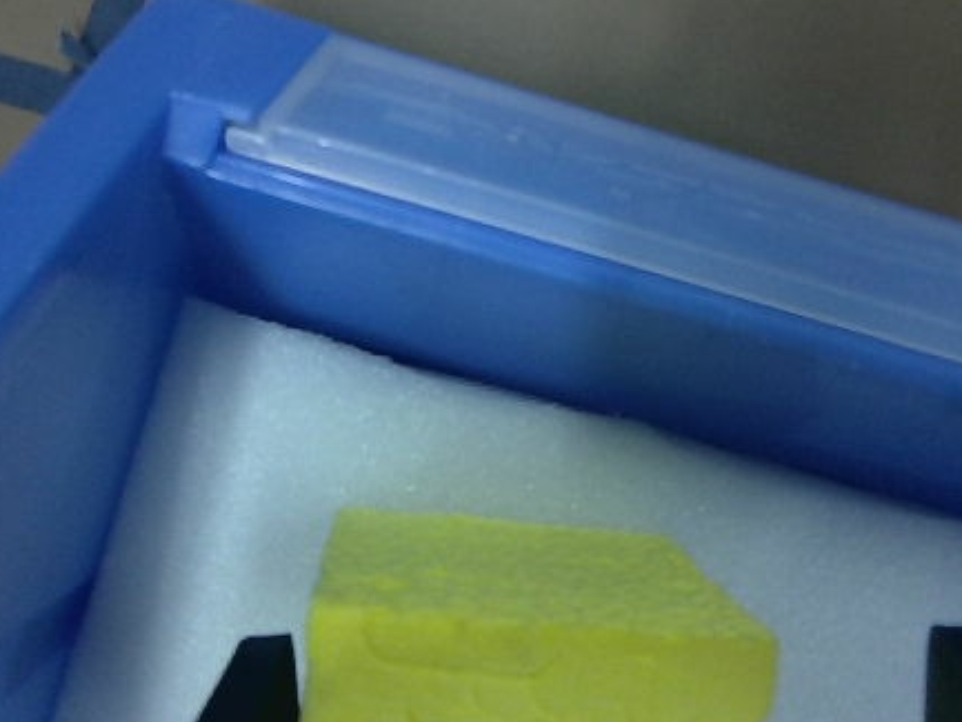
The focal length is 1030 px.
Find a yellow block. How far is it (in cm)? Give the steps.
Location: (529, 672)
Edge pixels: (307, 661), (773, 693)
Apparent size = √((773 - 307)² + (693 - 661)²) = 467 px
Actual size ≈ 5.7 cm
Depth = focal length × actual size / apparent size = 1030 × 5.7 / 467 = 12.6 cm
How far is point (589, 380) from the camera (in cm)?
18.3
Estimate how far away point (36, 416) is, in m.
0.130
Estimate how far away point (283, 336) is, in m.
0.180
